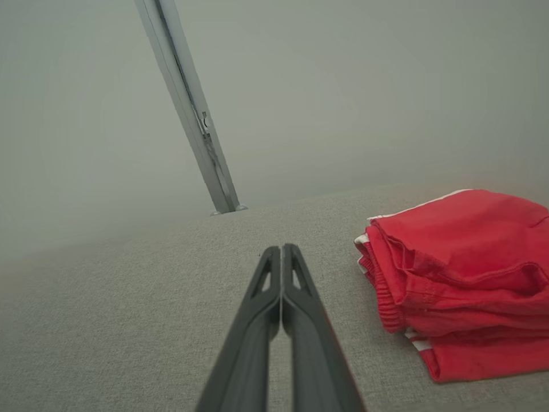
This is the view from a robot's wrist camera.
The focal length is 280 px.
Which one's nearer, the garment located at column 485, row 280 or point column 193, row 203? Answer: the garment located at column 485, row 280
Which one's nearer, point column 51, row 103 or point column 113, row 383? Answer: point column 113, row 383
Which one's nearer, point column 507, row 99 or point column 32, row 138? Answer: point column 507, row 99
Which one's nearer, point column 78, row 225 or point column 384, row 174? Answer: point column 384, row 174
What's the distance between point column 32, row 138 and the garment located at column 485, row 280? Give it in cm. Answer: 98.0 cm
